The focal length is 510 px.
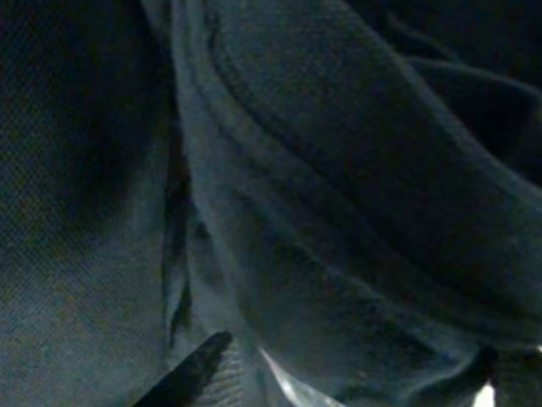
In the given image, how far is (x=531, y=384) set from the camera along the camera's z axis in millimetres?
68

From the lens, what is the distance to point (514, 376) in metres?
0.073

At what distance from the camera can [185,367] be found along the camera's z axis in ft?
0.265

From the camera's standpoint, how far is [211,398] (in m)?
0.082
